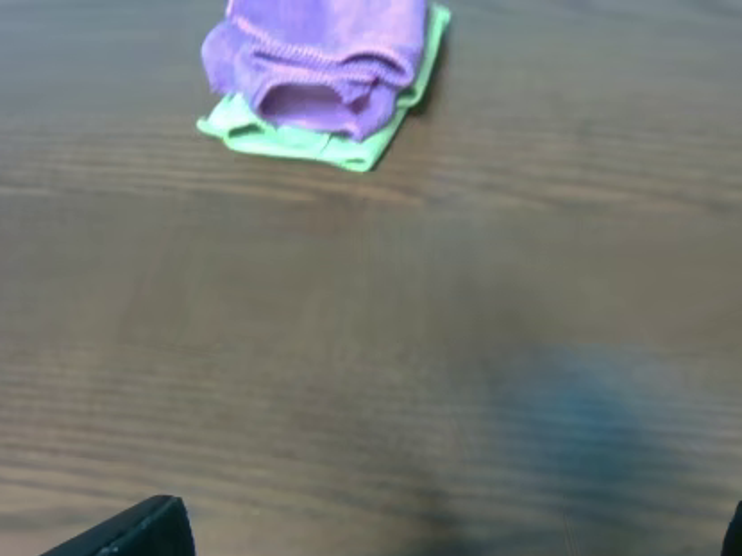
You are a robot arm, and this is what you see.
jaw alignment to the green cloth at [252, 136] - left by 125 mm and up by 17 mm
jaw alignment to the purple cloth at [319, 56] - left by 78 mm and up by 63 mm
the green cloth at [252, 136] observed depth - 361 mm
